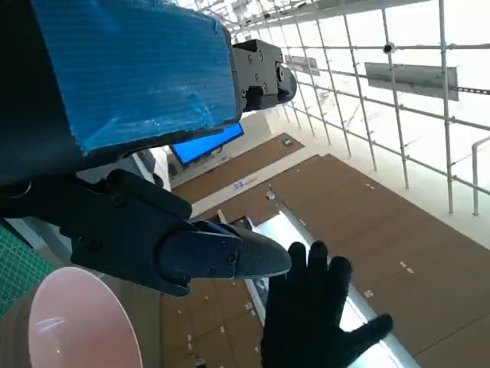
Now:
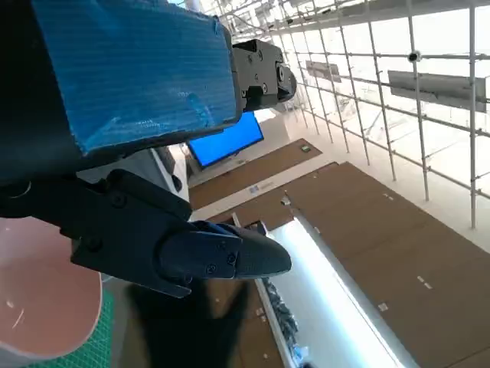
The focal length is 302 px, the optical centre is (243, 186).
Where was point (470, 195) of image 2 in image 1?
[447, 181]
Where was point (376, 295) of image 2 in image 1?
[361, 283]
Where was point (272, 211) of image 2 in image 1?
[258, 206]
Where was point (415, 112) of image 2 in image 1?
[392, 102]
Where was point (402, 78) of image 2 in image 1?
[378, 70]
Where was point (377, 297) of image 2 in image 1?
[362, 285]
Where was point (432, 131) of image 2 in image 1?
[409, 120]
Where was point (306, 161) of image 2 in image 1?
[289, 155]
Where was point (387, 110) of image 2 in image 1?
[365, 102]
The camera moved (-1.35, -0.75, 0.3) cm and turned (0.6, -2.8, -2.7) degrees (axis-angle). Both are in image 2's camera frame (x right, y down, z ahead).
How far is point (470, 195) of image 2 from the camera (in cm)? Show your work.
In image 1: (447, 181)
Lens distortion: small
Corrected for the turn = (447, 181) rotated by (-0.6, 2.8, 2.7) degrees = (469, 194)
Parallax in x = 469 - 470 = -1 px, too small to triangulate
Depth ~ 291.7 cm
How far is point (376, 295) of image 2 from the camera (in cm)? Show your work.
In image 1: (361, 283)
Lens distortion: small
Corrected for the turn = (361, 283) rotated by (-0.6, 2.8, 2.7) degrees = (374, 294)
Parallax in x = 374 - 376 = -2 px, too small to triangulate
Depth ~ 236.4 cm
